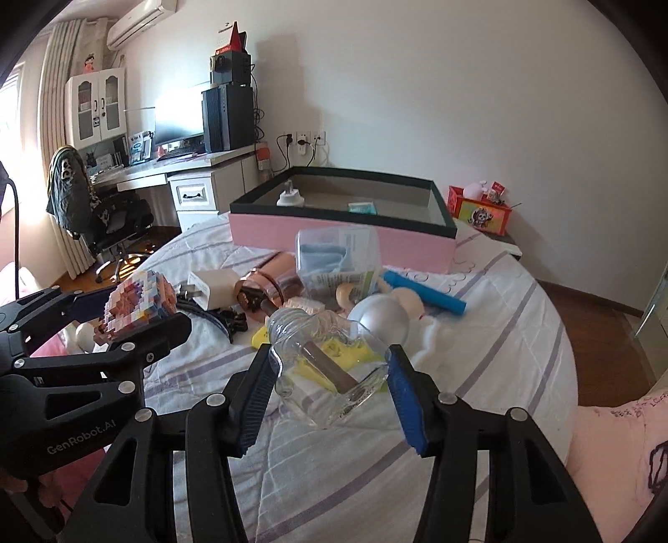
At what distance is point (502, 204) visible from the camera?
3.708 feet

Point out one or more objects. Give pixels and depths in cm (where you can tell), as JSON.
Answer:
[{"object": "clear glass jar", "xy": [325, 364]}, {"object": "bed", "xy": [480, 341], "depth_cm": 19.7}]

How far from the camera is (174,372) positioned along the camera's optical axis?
0.544ft

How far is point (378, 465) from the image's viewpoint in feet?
0.397

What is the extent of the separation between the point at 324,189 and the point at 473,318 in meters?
0.381

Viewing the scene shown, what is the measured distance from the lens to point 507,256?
0.321 m

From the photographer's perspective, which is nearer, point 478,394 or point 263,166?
point 478,394

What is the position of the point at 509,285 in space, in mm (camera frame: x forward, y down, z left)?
(263, -2, -223)

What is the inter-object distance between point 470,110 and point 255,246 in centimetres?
140.6

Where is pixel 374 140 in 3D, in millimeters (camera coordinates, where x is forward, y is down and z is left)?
(1240, -798, -249)

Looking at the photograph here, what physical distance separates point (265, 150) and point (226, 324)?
1.397m

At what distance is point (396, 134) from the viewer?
1190 millimetres

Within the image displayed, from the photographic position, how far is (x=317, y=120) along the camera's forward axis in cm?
123.4

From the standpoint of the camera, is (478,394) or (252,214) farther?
(252,214)

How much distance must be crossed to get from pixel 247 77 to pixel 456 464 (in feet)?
5.354

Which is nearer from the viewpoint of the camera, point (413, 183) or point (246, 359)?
point (246, 359)

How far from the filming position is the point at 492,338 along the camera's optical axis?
0.650 ft

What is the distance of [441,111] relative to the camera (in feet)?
3.432
